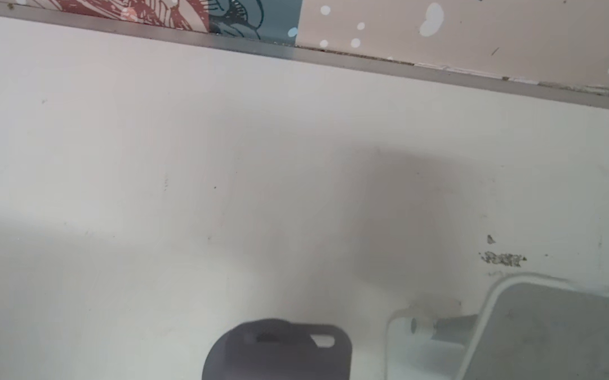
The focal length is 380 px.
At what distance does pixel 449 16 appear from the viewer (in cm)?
36.5

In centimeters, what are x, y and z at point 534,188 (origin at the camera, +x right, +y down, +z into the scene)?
(17.0, 0.0, 33.8)

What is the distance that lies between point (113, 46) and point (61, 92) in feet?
0.208

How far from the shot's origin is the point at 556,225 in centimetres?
32.6

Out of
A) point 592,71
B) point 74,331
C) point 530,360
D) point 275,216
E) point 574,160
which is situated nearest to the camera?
point 530,360

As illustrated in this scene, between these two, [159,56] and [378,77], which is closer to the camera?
[159,56]

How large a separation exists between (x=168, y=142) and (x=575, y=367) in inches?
10.71

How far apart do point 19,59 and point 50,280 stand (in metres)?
0.204

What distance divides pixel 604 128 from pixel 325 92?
0.743 feet

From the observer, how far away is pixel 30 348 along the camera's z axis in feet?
0.717

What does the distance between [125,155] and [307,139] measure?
0.150 metres

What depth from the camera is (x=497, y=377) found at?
0.179 m

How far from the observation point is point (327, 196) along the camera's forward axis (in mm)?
304

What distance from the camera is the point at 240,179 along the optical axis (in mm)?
297

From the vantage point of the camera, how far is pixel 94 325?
0.764ft

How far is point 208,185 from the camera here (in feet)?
0.952

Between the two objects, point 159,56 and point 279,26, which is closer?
point 159,56

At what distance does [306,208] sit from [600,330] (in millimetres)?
172

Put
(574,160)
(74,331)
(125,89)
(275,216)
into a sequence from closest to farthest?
(74,331) → (275,216) → (125,89) → (574,160)

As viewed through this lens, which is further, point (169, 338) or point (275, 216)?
point (275, 216)

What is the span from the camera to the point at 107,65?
321 millimetres

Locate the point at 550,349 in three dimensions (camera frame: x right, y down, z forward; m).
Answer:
(0.095, 0.061, 0.175)

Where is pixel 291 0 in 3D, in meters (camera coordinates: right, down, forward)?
(-0.016, -0.159, 0.356)
